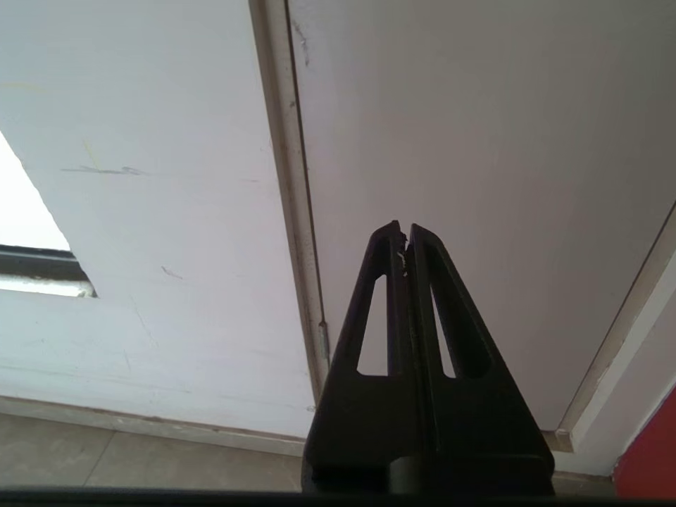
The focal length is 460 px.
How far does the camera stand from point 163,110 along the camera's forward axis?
605 millimetres

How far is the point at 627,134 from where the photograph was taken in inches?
21.11

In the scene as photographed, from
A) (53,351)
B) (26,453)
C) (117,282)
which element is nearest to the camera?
(117,282)

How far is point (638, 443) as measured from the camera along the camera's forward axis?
837mm

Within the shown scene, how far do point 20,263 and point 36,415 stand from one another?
1.754 feet

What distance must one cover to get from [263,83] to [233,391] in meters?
0.697

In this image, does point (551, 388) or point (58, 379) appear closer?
point (551, 388)

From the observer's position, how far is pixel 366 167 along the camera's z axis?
63.5 centimetres

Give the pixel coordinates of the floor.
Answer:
(53, 450)

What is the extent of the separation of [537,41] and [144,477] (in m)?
1.213

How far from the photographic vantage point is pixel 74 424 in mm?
1232

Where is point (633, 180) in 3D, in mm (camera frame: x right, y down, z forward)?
(381, -94, 569)

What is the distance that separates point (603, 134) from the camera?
0.541 m

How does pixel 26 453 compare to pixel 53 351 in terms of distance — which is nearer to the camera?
pixel 53 351

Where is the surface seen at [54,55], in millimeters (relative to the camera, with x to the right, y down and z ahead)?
(-350, -244, 587)

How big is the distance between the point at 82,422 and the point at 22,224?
595 millimetres

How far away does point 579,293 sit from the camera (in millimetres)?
702

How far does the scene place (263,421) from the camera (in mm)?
1079
